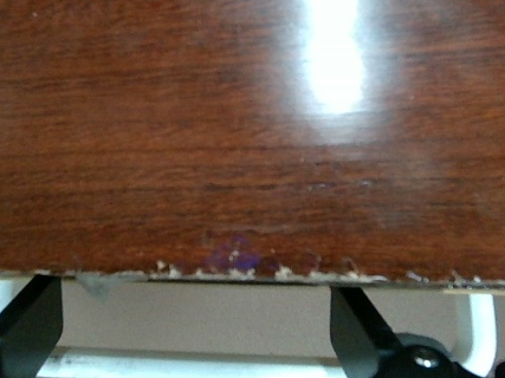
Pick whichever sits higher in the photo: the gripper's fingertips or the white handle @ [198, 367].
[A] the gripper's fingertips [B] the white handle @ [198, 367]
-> A
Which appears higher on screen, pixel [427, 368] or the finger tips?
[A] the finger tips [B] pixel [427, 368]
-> A
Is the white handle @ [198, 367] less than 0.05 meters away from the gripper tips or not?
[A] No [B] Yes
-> B
